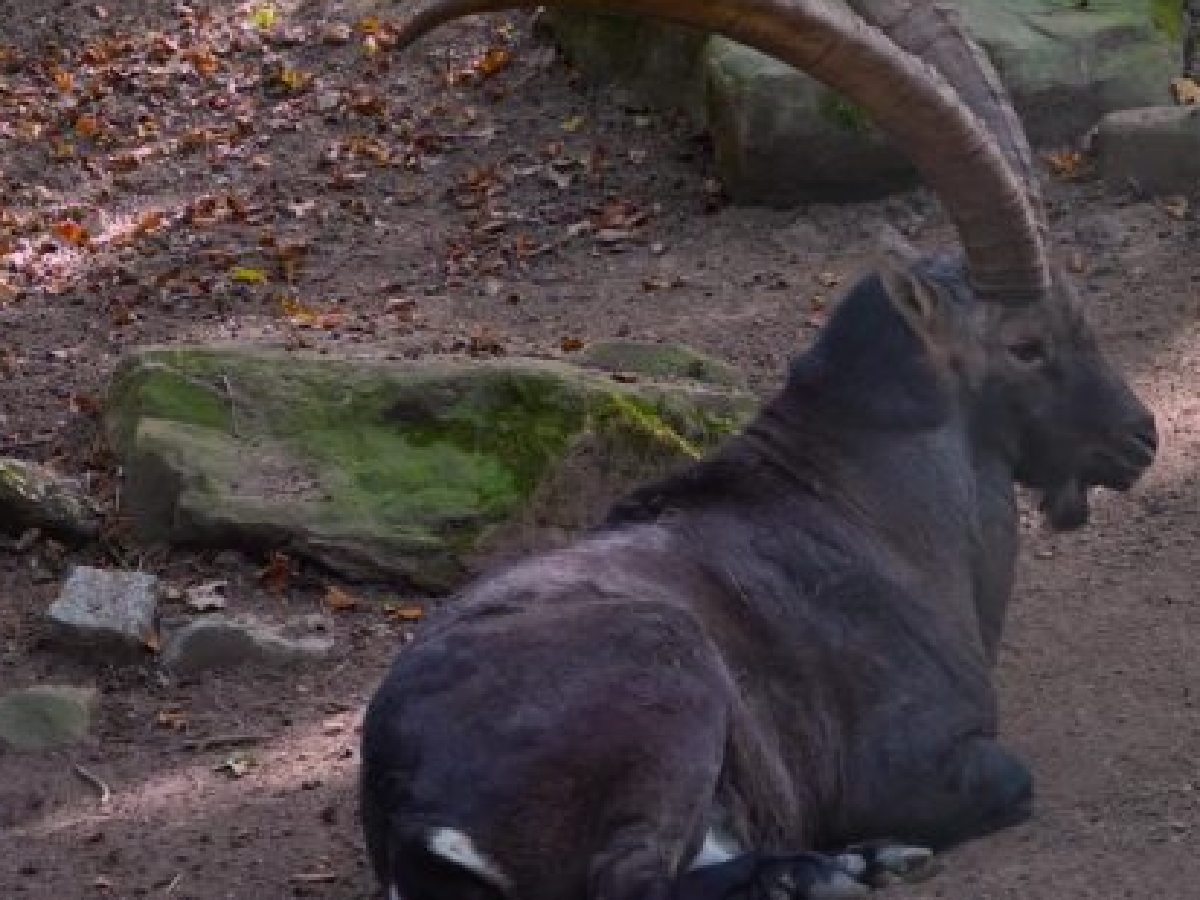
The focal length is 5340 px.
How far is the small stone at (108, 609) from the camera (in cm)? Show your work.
Edge pixels: (44, 611), (157, 611)
Real size ≈ 38.4 cm
Size in pixels = 157 - 44 = 113 px
Depth = focal length × real size / size in pixels = 5340 × 38.4 / 113 = 1814.7 cm
